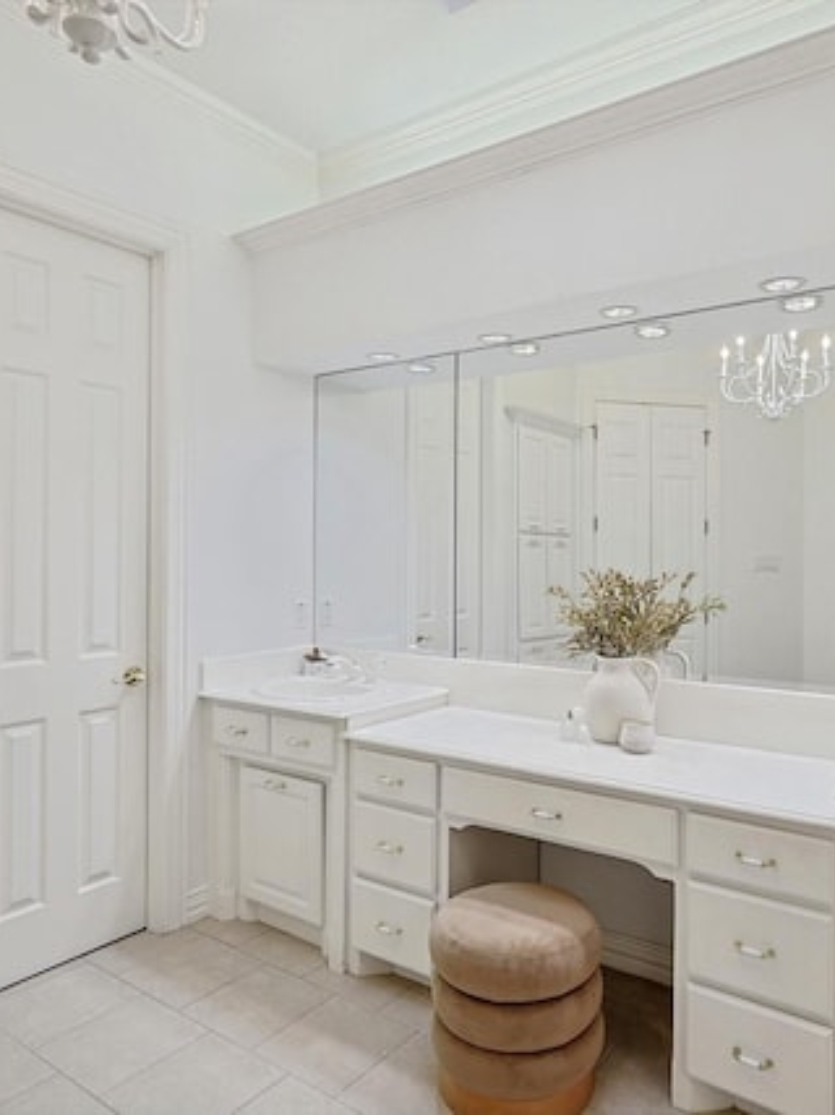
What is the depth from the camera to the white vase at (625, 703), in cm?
241.0
